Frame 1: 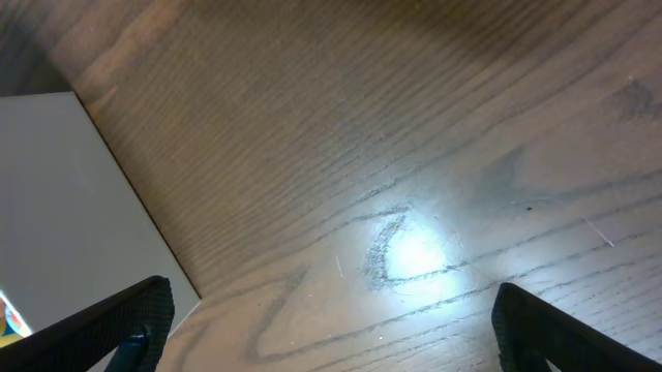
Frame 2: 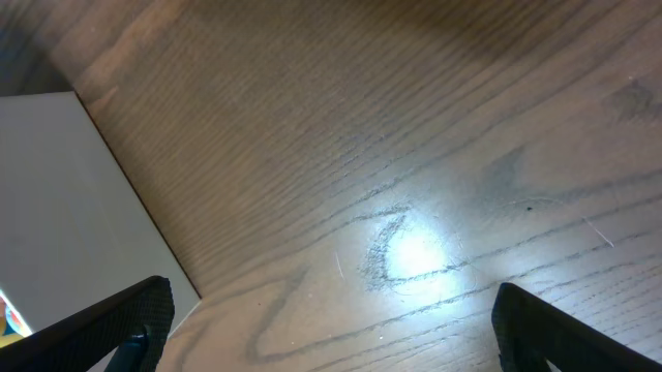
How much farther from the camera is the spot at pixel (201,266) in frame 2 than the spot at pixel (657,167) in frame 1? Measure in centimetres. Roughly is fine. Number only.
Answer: 9
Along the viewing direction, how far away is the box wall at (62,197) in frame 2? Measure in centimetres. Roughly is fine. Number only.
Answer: 21
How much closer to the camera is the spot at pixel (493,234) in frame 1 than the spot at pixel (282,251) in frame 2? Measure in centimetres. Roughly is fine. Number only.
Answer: 4
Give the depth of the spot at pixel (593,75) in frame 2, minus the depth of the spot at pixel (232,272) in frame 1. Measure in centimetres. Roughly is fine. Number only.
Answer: -9
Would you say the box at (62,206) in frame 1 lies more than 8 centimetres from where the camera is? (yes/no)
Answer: Yes
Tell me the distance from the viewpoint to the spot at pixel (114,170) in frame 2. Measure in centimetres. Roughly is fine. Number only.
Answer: 24
